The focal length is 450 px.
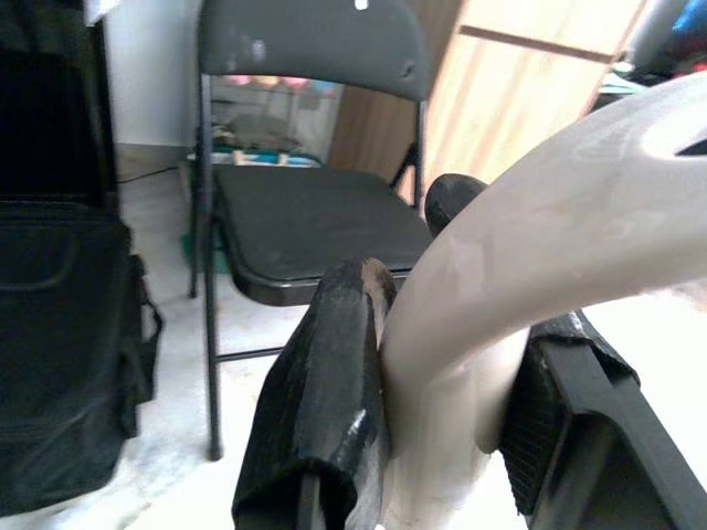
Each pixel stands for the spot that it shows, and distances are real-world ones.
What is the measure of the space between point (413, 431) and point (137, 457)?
2.813 ft

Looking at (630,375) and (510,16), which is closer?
(630,375)

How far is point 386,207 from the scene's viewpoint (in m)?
0.855

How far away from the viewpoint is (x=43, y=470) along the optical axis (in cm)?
63.4

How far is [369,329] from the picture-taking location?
0.214 ft

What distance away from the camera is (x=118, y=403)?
72.2cm

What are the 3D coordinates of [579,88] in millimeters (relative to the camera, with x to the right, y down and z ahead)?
(551, -419, 1073)

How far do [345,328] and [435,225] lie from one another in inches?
1.42

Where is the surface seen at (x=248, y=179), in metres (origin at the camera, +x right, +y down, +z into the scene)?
(-0.193, -0.147, 0.805)

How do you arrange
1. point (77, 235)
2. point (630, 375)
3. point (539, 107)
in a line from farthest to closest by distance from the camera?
point (539, 107)
point (77, 235)
point (630, 375)

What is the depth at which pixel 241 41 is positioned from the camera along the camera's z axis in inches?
27.98

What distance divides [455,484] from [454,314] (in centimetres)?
3.5

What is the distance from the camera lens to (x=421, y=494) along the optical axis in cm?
7.7

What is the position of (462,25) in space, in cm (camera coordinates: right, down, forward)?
(23.2, -50.2, 94.2)

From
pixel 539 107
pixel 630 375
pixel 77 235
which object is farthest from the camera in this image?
pixel 539 107

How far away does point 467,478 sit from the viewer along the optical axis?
7.5 cm

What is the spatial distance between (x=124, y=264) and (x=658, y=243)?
911 mm

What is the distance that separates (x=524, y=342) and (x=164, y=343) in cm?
99.1

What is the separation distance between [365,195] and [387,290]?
800 millimetres

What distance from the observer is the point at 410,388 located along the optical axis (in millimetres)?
64

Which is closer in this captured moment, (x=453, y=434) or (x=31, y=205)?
(x=453, y=434)

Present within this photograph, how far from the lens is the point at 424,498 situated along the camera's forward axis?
7.8 cm
